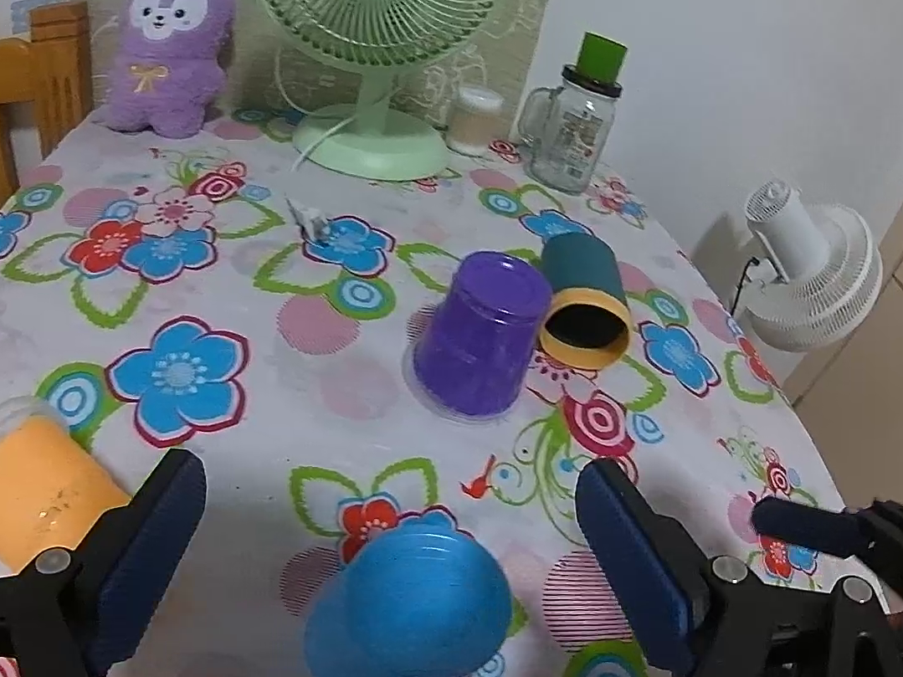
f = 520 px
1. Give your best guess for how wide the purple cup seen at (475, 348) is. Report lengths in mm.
58 millimetres
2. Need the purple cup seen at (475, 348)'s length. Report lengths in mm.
92 millimetres
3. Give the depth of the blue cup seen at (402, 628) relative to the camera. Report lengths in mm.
128 millimetres
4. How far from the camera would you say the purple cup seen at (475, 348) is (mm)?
265 millimetres
